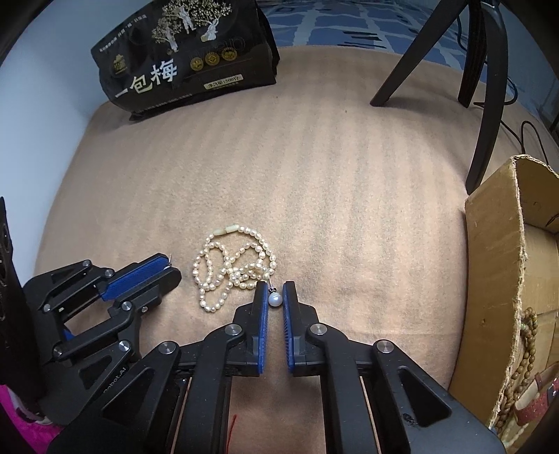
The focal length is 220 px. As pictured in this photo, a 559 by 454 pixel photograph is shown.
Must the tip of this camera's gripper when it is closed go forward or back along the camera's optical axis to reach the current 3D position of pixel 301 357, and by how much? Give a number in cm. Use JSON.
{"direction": "back", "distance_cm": 6.0}

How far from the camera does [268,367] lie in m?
0.11

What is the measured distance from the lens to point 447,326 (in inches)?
3.59

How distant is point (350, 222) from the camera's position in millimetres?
130

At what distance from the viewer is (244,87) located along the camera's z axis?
8.01 inches

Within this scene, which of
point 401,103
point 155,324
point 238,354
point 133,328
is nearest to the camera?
point 238,354

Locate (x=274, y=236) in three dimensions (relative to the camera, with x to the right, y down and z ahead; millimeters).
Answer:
(0, 3, 138)

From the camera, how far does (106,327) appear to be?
86 millimetres

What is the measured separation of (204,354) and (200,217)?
0.367ft

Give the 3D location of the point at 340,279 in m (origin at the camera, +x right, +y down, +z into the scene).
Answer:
(0.038, 0.028, 0.119)

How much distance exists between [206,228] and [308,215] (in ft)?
0.24

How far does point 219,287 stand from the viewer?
13.5cm

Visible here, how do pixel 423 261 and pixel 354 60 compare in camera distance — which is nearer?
pixel 423 261

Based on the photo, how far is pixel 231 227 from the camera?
0.14 meters

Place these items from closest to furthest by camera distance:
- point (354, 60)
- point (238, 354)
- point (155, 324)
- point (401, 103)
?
1. point (238, 354)
2. point (155, 324)
3. point (401, 103)
4. point (354, 60)

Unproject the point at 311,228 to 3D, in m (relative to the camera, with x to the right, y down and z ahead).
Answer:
(0.023, -0.002, 0.134)

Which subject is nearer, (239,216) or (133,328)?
(133,328)

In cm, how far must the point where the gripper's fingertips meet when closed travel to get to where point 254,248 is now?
3.1

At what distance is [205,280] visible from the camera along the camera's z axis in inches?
5.30

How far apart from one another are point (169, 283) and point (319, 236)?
4.26 inches

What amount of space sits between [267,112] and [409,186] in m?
0.14

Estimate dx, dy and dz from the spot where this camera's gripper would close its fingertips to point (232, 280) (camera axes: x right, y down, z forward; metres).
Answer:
(-0.027, -0.007, -0.001)

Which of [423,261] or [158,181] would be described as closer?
[423,261]

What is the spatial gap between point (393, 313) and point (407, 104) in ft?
0.62

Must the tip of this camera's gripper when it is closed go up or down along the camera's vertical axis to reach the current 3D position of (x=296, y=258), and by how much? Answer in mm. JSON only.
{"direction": "up", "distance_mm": 20}

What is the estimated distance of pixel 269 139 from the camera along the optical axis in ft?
0.55

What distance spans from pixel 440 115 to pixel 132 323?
0.30 metres
